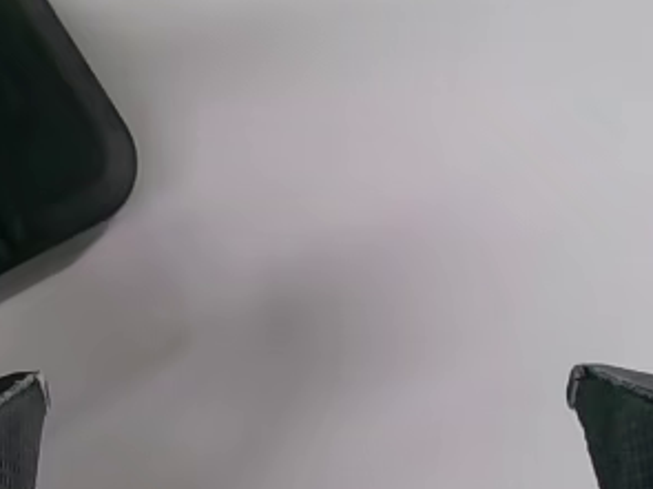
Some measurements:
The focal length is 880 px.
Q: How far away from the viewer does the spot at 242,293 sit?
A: It's about 17.9 centimeters away.
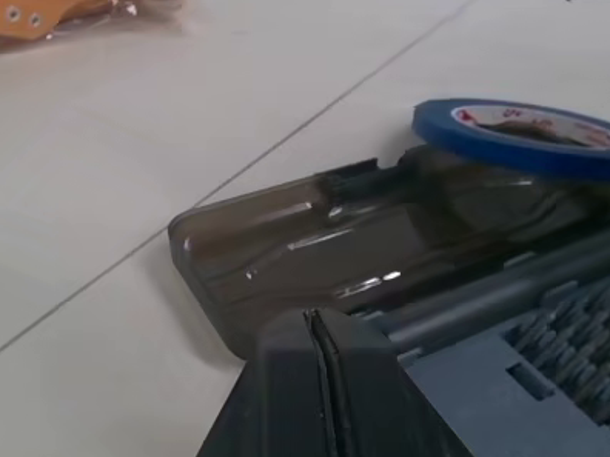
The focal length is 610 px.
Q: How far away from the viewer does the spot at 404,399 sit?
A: It's about 6.9 centimeters away.
